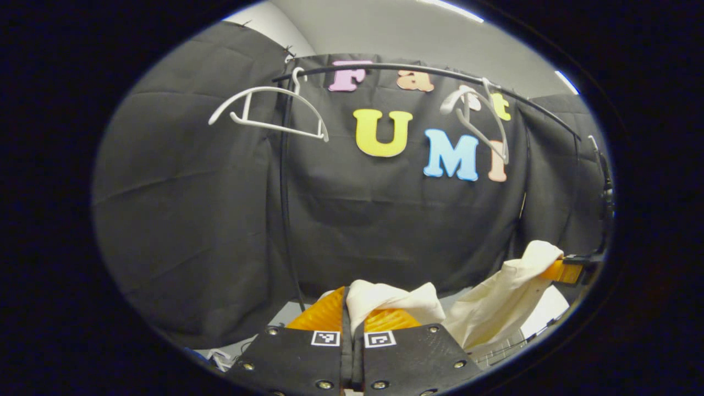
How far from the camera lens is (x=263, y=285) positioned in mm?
851

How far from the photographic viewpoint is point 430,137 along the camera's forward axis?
2.923ft

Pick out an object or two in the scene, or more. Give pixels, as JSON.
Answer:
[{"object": "cream garment", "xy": [495, 302]}, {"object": "black rail", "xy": [418, 69]}]

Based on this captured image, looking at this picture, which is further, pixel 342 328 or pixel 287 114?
pixel 287 114

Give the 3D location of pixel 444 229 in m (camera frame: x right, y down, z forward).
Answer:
(0.547, 0.192, 0.927)

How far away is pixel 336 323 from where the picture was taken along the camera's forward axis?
0.078 m

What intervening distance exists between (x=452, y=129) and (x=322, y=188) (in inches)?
34.95

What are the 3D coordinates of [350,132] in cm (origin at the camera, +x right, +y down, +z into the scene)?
(-0.9, -42.8, 90.7)

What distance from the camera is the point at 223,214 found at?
0.673 m

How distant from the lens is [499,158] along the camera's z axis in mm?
852

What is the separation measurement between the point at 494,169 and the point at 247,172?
1.500 metres

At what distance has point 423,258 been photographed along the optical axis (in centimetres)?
95.7

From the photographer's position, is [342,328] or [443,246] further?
[443,246]

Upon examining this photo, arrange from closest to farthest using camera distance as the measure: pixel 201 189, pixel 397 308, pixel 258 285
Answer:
pixel 397 308, pixel 201 189, pixel 258 285

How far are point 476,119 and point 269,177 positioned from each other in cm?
139.7

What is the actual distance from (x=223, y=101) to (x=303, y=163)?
2.018 feet

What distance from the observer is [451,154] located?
904 millimetres

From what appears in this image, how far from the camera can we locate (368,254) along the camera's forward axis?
953mm
